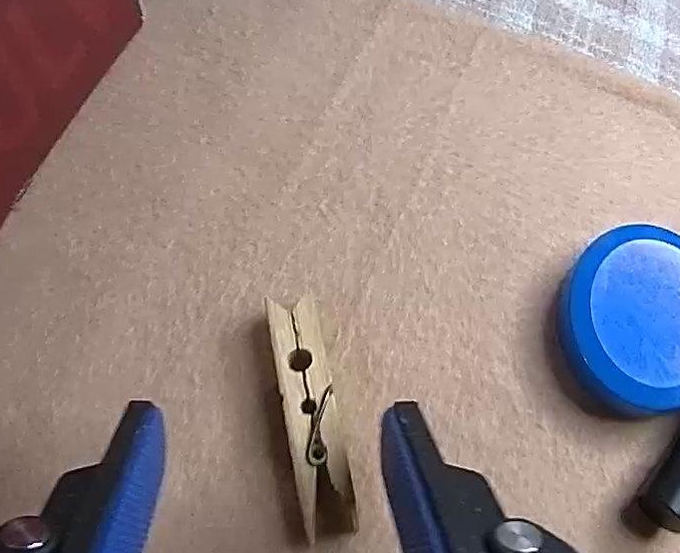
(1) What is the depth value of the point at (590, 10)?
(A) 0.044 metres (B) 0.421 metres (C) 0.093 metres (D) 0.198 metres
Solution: (D)
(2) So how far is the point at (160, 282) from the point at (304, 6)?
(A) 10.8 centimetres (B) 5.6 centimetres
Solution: (A)
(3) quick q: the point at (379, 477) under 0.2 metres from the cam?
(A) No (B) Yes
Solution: (B)
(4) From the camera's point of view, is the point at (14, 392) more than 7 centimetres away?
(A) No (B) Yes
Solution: (B)
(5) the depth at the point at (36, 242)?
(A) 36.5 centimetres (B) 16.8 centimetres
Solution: (B)
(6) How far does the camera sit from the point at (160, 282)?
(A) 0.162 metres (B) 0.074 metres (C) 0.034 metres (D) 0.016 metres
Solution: (A)
